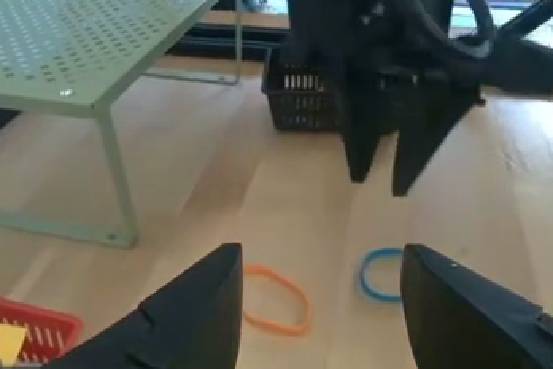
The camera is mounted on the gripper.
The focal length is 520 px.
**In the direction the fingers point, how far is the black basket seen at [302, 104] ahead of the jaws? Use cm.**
41.0

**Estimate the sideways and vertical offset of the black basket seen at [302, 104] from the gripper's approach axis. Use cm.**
right 1.8; down 5.0

